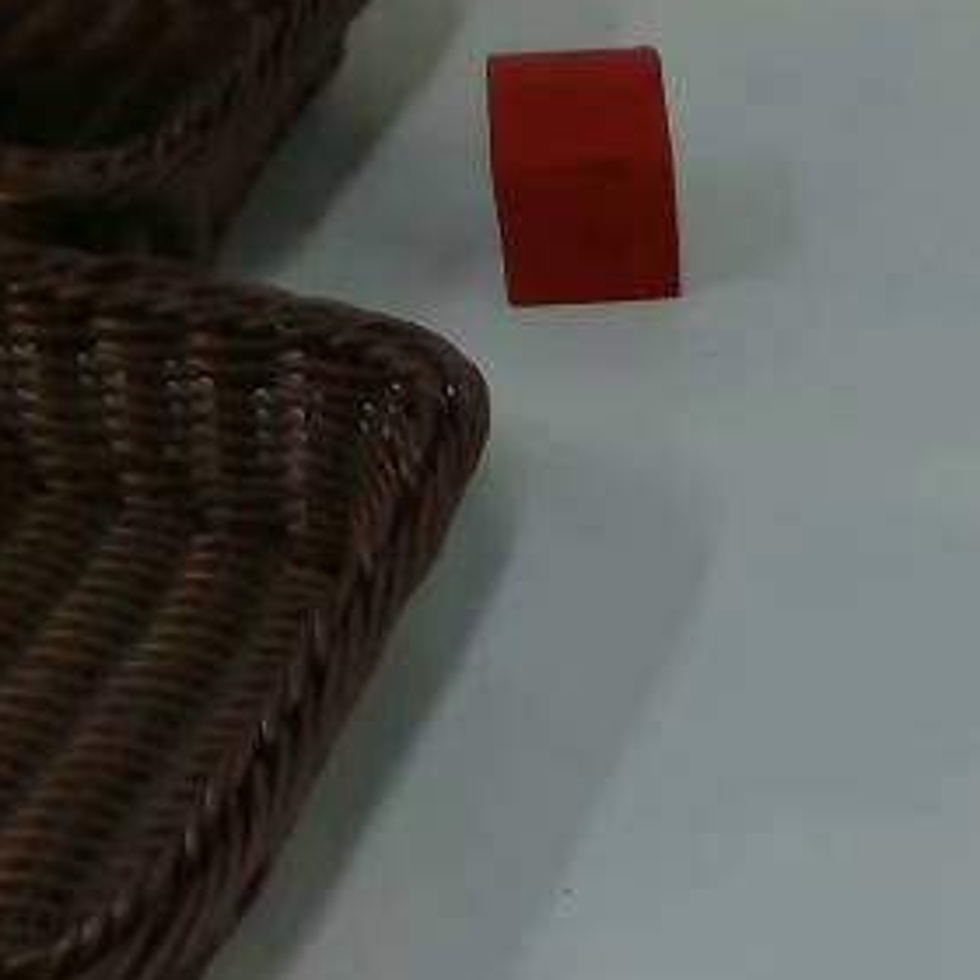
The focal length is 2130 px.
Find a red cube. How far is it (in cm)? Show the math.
Pixel: (586, 169)
Endpoints: (578, 49), (589, 301)
Size in the image = √((589 − 578)² + (301 − 49)²) = 252 px
Physical size ≈ 6.7 cm
Distance from the camera = focal length × physical size / size in the image = 2130 × 6.7 / 252 = 56.6 cm
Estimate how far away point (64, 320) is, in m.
0.51
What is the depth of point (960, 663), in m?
0.51
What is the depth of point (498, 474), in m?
0.55
